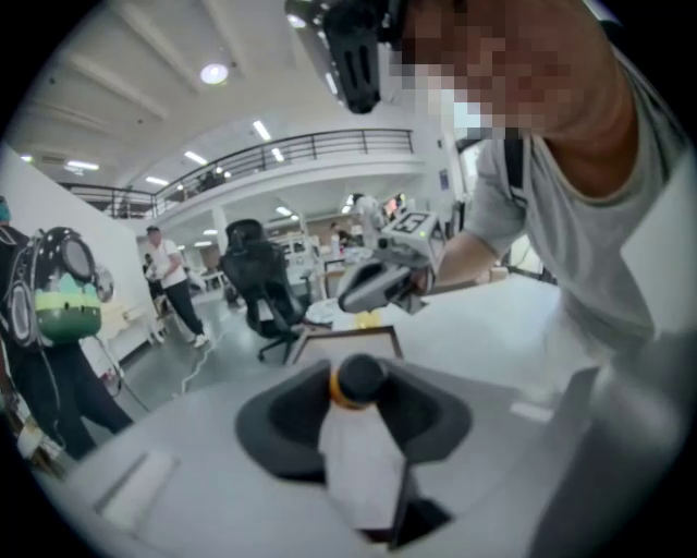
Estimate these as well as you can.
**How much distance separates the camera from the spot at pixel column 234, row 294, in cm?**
316.9 cm

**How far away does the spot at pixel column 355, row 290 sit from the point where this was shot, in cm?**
20.3 cm

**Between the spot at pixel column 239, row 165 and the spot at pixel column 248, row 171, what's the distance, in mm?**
351 mm

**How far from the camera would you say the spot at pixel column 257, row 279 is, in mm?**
1021 mm

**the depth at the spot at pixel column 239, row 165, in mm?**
3290 mm

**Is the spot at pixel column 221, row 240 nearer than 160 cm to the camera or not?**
No

